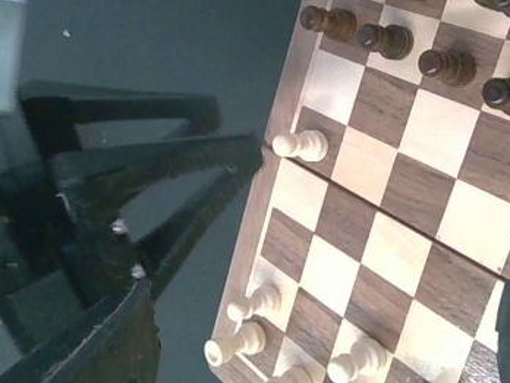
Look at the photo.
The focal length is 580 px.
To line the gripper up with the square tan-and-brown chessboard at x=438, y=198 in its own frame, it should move 4.9 centimeters right and 6.6 centimeters down.
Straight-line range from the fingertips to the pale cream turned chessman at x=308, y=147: 19.2 centimeters.
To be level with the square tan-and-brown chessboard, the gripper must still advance 13.2 centimeters.
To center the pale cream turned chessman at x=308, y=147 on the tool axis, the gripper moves 0.7 centimeters left and 6.7 centimeters down.
